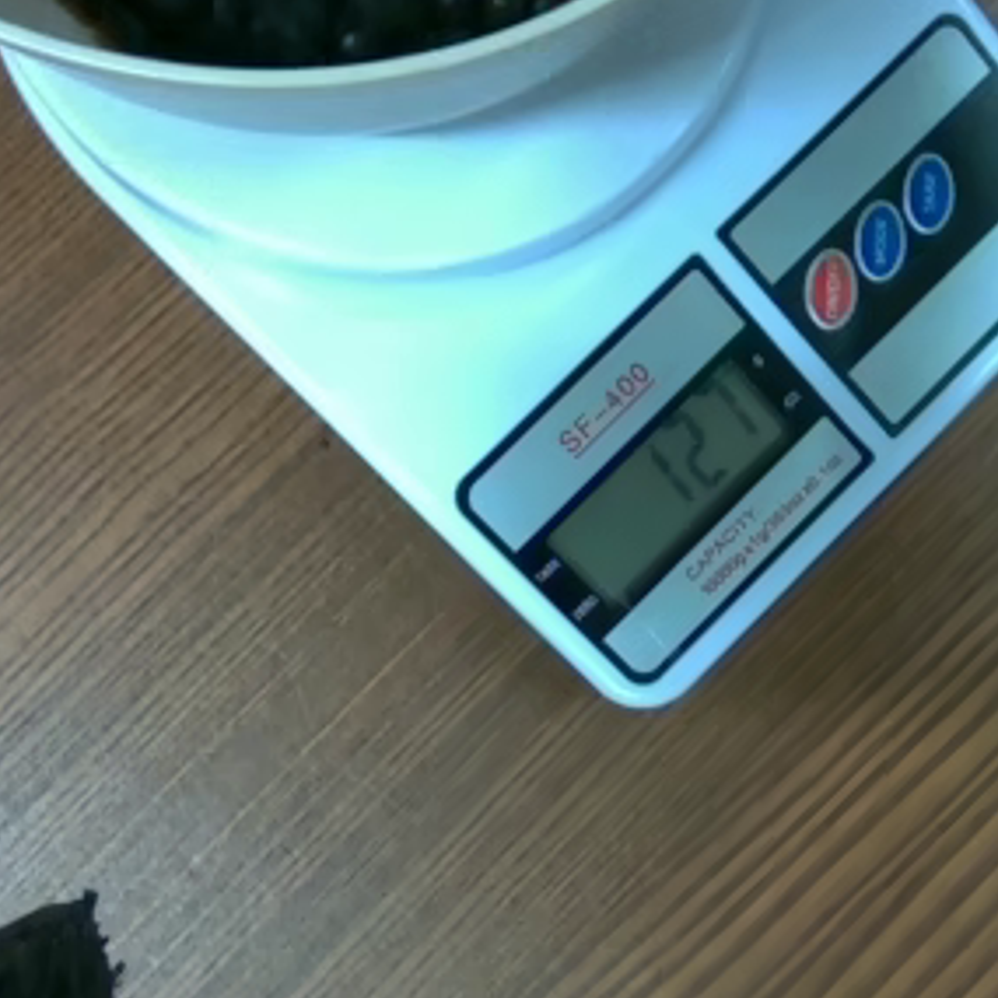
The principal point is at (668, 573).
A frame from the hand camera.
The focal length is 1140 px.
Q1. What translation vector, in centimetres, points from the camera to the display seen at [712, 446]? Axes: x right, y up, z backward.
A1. (0.9, 2.5, -22.8)

